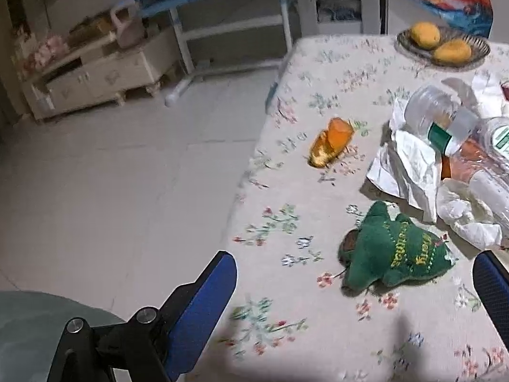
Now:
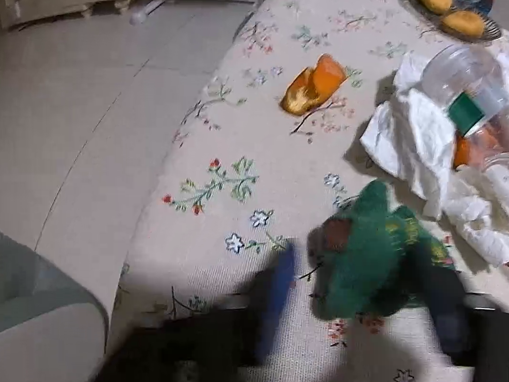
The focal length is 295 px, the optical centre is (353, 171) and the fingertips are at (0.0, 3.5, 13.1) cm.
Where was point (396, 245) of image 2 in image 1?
[392, 240]
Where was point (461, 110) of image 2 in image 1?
[436, 136]
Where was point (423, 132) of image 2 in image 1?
[410, 160]
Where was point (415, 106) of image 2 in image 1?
[400, 142]
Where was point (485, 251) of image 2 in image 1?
[472, 239]
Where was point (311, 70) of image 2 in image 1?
[325, 132]
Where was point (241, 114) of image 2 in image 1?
[281, 174]
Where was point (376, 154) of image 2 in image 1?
[379, 184]
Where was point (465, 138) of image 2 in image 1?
[447, 156]
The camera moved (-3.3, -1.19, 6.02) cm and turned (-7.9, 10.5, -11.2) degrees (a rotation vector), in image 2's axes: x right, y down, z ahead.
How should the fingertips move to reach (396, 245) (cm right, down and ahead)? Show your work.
Match in image 1: (392, 240)
Lens distortion: small
Without the rotation = (392, 240) rotated by (7.9, -10.5, 11.2) degrees = (328, 199)
Disparity in x = 328 - 396 = -68 px
Pixels from centre = 328 - 353 = -25 px
Depth = (focal length * move right - pixels from centre * move ahead) / disparity = (295 * (-3.3) - (-25) * 6.02) / (-68) = (-973.5 - (-150.5)) / (-68) = -823 / (-68) = 12.1 cm
Right of the camera = (x - centre x) * depth / focal length = (396 - 353) * 12.1 / 295 = 1.8 cm
Down from the camera = (y - centre y) * depth / focal length = (245 - 171) * 12.1 / 295 = 3.0 cm
From the fingertips = (right, down, depth) - fingertips = (1.8, 3.0, 12.1) - (0.0, 3.5, 13.1) = (1.8, -0.5, -1.0) cm
Between the fingers? yes
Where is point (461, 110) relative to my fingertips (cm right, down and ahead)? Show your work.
Match in image 1: (436, 136)
Lens distortion: small
Without the rotation = (436, 136) rotated by (7.9, -10.5, 11.2) degrees = (390, 108)
Disparity in x = 390 - 461 = -71 px
Pixels from centre = 390 - 353 = 37 px
Depth = (focal length * move right - pixels from centre * move ahead) / disparity = (295 * (-3.3) - 37 * 6.02) / (-71) = (-973.5 - 222.74) / (-71) = -1196.24 / (-71) = 16.8 cm
Right of the camera: about 6.6 cm
Down from the camera: about -3.7 cm
From the fingertips = (right, down, depth) - fingertips = (6.6, -3.7, 16.8) - (0.0, 3.5, 13.1) = (6.6, -7.2, 3.7) cm
Between the fingers? no
